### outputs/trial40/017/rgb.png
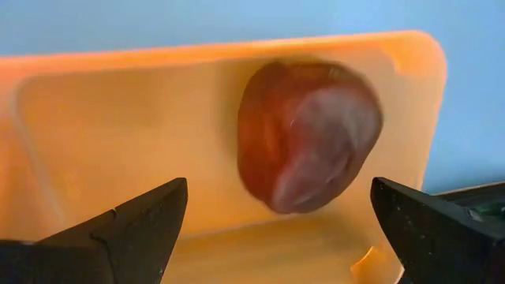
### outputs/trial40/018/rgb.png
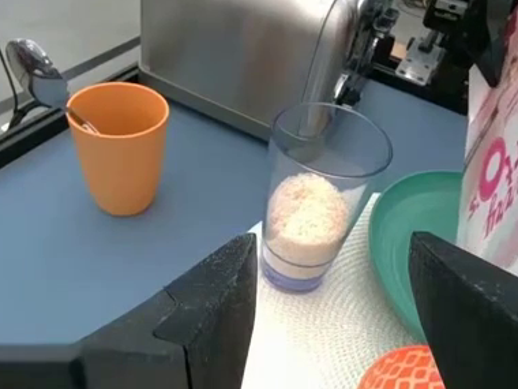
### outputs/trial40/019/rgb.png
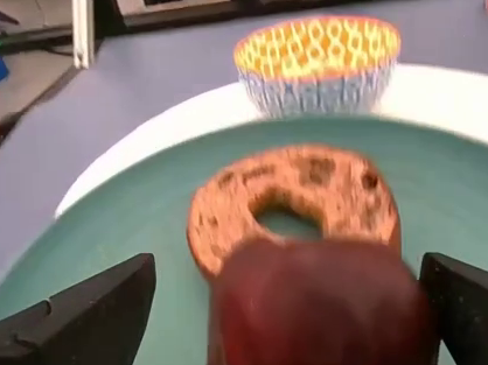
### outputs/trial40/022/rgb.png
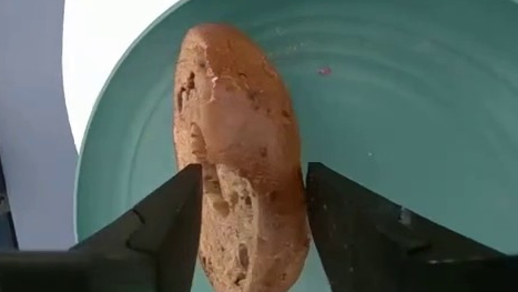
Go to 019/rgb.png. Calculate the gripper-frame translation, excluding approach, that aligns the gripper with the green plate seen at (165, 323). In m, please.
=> 0.049 left, then 0.053 down
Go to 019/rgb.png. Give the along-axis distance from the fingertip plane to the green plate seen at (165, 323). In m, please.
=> 0.041
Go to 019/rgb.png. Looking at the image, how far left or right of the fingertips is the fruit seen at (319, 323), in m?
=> 0.004 right
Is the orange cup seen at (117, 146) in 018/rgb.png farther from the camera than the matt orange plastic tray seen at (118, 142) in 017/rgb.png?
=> yes
